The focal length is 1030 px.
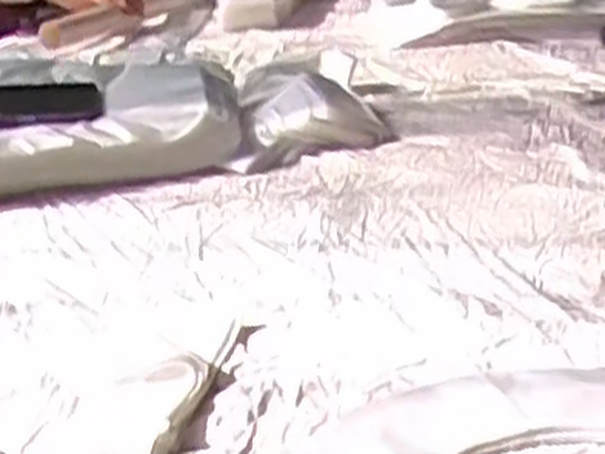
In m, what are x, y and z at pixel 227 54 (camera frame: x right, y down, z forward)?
(-0.102, -0.233, 1.390)

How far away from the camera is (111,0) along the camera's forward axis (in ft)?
4.926

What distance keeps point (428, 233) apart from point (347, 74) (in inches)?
15.96

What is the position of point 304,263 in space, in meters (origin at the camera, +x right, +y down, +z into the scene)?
(0.001, 0.028, 0.789)

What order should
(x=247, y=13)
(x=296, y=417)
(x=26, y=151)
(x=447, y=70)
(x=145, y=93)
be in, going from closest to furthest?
1. (x=296, y=417)
2. (x=26, y=151)
3. (x=145, y=93)
4. (x=447, y=70)
5. (x=247, y=13)

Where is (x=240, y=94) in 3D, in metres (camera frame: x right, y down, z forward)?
(-0.067, -0.144, 1.119)

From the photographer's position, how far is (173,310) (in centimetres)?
75.1

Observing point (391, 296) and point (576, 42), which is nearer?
point (391, 296)

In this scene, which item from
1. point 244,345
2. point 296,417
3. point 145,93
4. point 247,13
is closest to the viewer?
point 296,417

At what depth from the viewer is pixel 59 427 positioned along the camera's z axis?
2.054ft

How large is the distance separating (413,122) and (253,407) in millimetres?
489

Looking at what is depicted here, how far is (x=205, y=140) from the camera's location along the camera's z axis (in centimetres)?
99.1

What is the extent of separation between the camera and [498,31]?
1.391 m

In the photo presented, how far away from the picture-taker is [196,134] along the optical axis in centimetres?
98.2

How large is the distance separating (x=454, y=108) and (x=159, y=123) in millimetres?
319

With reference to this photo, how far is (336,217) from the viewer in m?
0.864

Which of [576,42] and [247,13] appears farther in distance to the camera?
[247,13]

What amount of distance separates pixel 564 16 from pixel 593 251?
2.205ft

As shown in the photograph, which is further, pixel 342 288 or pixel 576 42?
pixel 576 42

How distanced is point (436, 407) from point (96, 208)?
17.69 inches

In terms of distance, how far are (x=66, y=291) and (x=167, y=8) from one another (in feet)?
2.891

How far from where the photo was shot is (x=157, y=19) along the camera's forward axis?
5.228ft

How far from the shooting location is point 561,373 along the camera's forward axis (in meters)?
0.619
